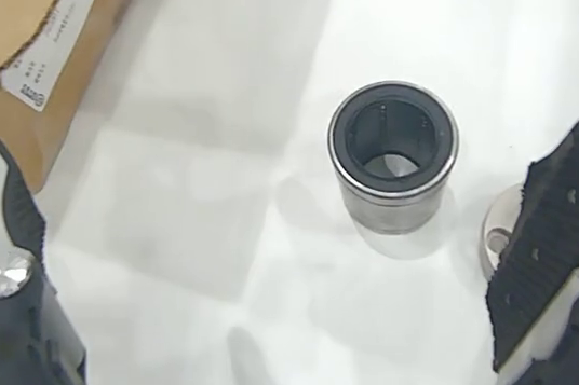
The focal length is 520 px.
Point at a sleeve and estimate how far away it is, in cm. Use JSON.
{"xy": [394, 195], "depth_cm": 19.7}
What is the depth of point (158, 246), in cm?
28.4
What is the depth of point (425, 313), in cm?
24.2
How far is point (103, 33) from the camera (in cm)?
33.4
